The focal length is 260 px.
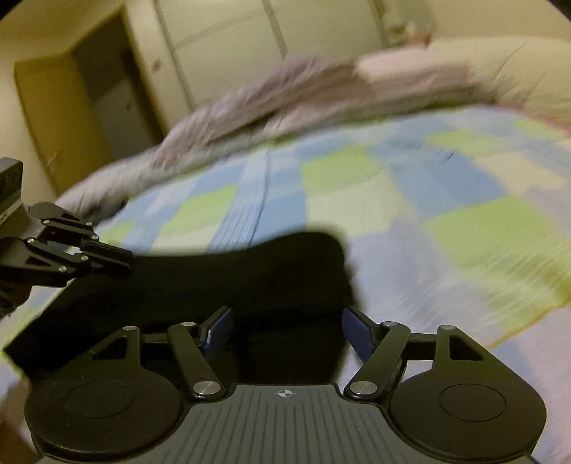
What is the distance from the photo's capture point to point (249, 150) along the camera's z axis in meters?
0.731

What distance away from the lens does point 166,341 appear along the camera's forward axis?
0.081 meters

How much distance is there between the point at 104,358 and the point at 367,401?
0.076 metres

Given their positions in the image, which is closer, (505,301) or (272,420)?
(272,420)

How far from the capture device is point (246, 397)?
0.051 m

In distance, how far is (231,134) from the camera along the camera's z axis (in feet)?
2.404

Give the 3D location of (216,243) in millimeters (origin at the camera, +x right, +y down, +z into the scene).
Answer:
(-86, 0, 342)

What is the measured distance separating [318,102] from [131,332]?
740 mm

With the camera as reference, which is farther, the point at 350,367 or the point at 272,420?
the point at 350,367

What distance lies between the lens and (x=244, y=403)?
4.9cm

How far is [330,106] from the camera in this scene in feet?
2.165

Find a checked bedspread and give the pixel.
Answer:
(410, 200)

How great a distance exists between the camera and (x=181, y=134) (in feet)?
2.413

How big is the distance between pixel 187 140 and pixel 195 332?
774 millimetres

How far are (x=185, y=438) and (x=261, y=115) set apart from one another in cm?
77.2

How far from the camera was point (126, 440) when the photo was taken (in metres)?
0.032

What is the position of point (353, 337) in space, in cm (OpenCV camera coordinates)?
(3.2, 4.2, 10.9)

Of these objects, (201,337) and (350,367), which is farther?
(350,367)

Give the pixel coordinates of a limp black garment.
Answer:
[221,282]
